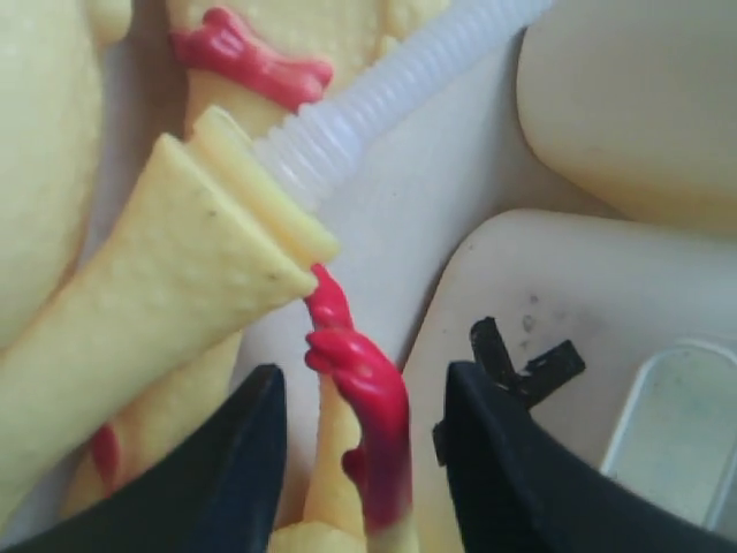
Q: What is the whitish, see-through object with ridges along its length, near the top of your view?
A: A ribbed plastic tube
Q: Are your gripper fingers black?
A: Yes, they are.
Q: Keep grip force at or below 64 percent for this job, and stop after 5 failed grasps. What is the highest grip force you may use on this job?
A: 64 percent
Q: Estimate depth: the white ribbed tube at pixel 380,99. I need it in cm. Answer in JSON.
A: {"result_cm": 10.9}
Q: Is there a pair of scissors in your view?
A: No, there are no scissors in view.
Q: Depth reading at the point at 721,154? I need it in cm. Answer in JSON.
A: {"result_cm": 18.1}
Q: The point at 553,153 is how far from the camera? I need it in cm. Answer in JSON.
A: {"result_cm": 24.0}
